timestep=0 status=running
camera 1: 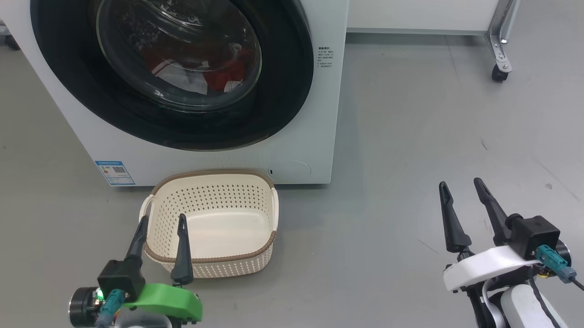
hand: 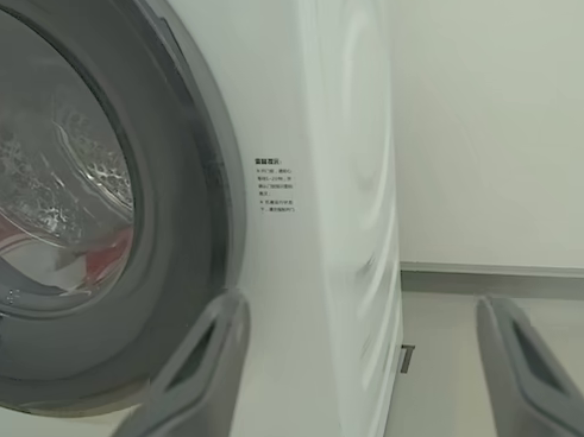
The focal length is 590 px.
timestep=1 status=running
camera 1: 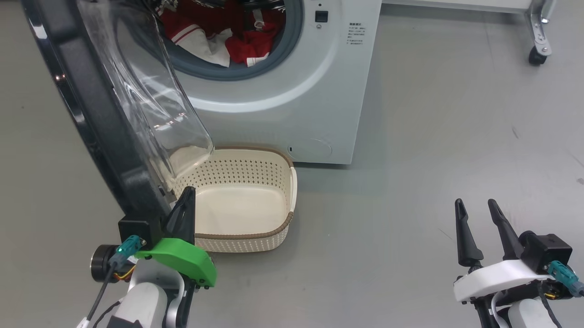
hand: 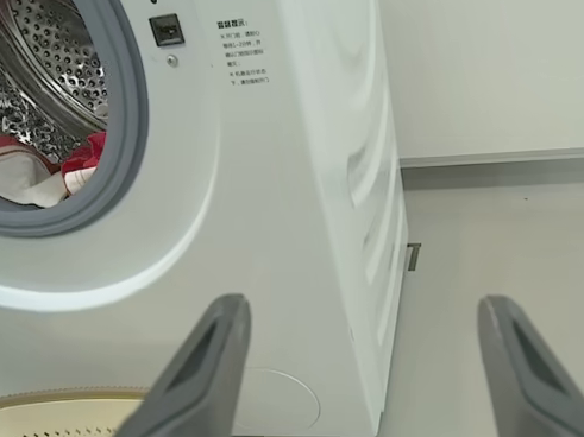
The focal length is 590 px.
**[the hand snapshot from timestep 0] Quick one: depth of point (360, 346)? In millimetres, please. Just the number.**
604

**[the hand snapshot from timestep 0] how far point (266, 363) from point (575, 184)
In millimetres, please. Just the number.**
720

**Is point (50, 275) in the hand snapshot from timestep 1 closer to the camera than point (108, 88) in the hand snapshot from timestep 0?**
Nope.

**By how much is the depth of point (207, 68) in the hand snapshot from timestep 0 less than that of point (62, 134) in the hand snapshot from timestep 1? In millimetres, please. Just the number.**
224

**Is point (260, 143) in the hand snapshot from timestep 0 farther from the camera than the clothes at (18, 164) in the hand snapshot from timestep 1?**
Nope.

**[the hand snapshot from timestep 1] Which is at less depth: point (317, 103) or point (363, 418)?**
point (317, 103)

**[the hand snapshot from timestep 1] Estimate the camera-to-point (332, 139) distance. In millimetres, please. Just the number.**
509

